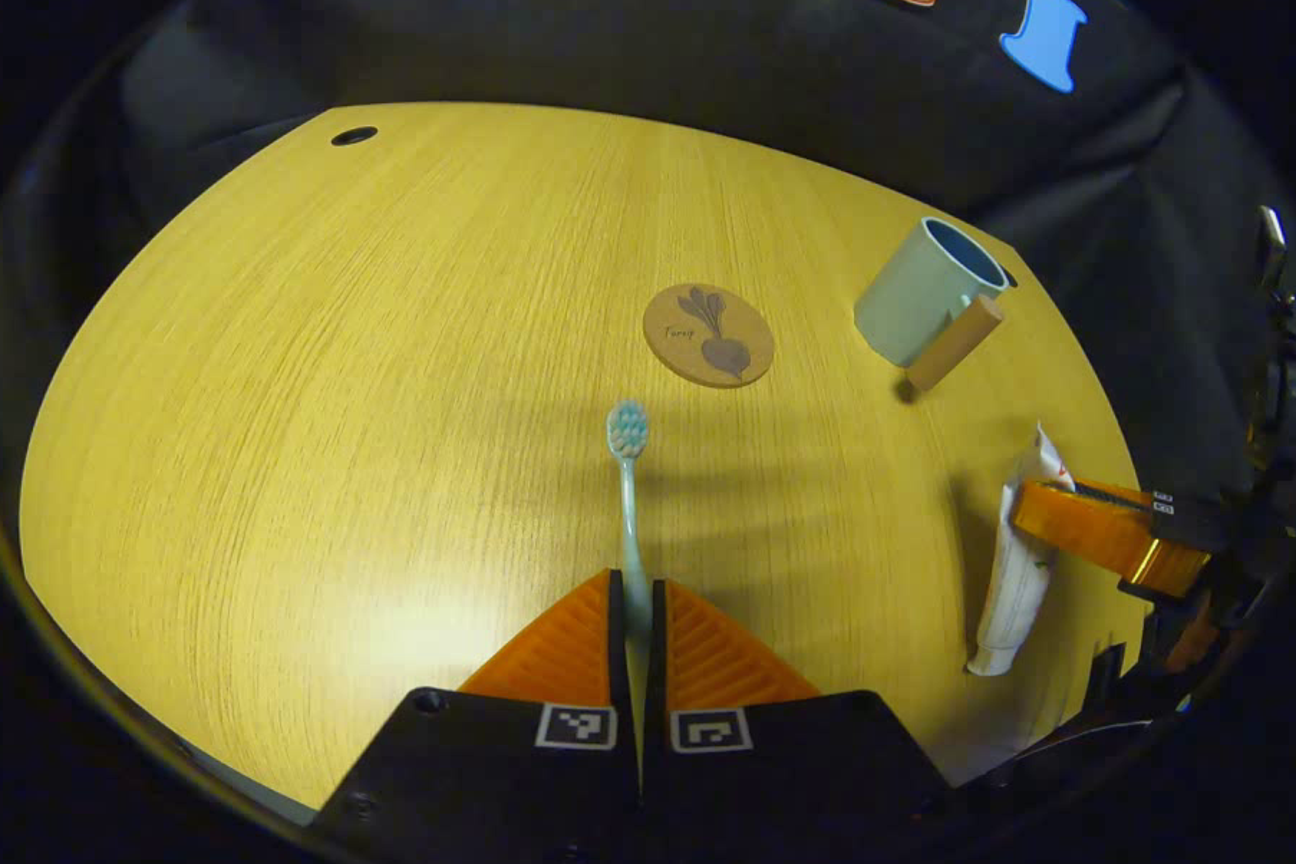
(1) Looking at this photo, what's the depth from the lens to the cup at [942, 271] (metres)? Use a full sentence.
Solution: The cup at [942, 271] sits 0.224 metres from the camera.
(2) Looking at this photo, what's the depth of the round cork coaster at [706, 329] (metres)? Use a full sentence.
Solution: The round cork coaster at [706, 329] sits 0.275 metres from the camera.
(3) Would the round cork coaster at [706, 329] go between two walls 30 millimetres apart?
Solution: no
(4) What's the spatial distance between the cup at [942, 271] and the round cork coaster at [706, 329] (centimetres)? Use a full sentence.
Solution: The cup at [942, 271] and the round cork coaster at [706, 329] are 15.4 centimetres apart.
